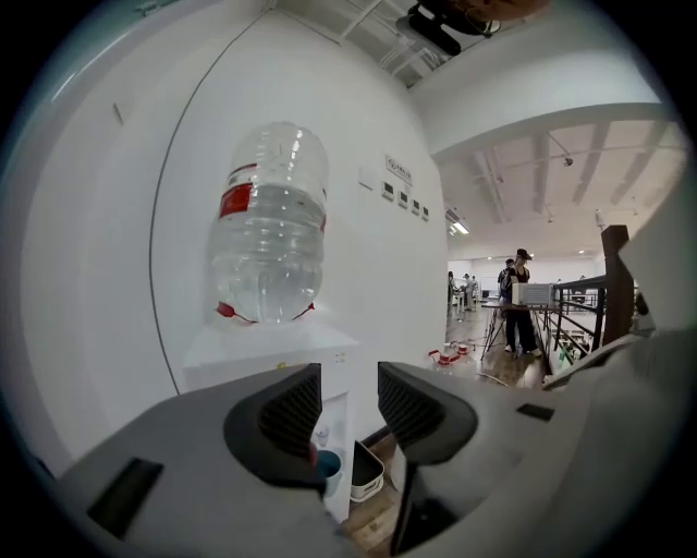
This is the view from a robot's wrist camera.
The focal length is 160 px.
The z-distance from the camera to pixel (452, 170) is 2974 millimetres.
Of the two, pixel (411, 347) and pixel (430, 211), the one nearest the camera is pixel (411, 347).
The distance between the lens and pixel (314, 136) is 329 millimetres.
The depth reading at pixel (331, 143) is 611 millimetres.
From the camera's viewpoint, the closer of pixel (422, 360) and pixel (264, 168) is pixel (264, 168).
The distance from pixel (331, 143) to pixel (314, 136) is 382 millimetres.
